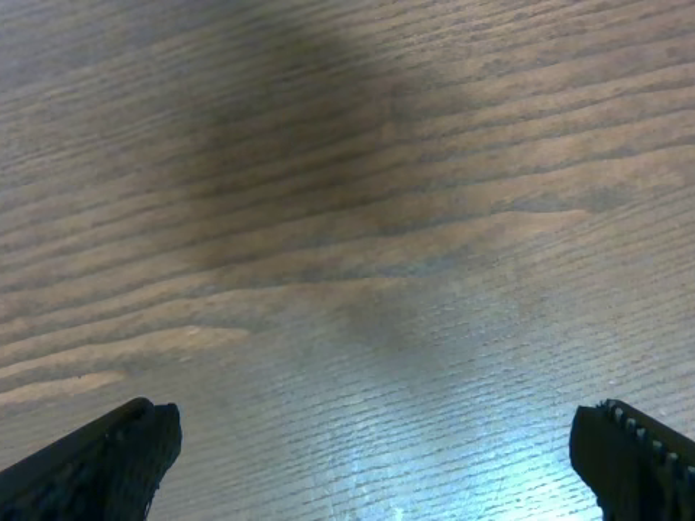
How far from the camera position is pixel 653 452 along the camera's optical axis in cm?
7.5

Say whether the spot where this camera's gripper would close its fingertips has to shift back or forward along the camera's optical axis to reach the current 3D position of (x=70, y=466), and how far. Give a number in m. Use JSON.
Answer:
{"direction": "back", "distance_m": 0.021}

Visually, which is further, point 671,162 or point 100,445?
point 671,162

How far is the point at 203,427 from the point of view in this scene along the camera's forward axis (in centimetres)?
21.6

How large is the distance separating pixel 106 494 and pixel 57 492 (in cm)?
1.5

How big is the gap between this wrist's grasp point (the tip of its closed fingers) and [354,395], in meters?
0.118

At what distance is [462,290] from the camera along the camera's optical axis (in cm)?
20.8

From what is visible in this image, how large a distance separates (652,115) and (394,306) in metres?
0.145

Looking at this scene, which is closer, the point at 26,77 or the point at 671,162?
the point at 671,162

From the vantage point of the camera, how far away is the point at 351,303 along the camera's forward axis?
212 mm

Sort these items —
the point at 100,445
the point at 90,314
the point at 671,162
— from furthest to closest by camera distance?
the point at 90,314 > the point at 671,162 > the point at 100,445

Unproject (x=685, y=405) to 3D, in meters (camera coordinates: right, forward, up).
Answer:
(0.150, 0.197, -0.065)

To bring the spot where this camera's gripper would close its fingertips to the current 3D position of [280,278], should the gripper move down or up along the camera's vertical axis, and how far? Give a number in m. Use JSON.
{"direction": "up", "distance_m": 0.026}

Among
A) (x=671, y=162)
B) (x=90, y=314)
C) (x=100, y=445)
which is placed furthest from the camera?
(x=90, y=314)

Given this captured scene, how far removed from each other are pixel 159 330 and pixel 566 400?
0.186m

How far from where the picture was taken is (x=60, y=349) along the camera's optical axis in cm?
22.3

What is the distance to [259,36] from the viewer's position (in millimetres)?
220

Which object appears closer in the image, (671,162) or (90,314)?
(671,162)

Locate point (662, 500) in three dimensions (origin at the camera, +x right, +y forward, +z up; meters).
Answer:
(0.053, 0.075, -0.040)

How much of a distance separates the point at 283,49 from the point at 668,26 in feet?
0.579

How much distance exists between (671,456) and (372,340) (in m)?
0.145

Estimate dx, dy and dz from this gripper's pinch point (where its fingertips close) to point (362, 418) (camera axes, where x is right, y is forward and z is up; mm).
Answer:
(2, 115, -37)

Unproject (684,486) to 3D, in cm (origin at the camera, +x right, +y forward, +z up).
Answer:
(5.2, 6.8, -3.5)

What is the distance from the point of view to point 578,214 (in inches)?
8.03

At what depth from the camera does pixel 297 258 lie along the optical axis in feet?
0.704

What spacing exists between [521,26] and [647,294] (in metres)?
0.134

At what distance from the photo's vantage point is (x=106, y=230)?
0.223 m
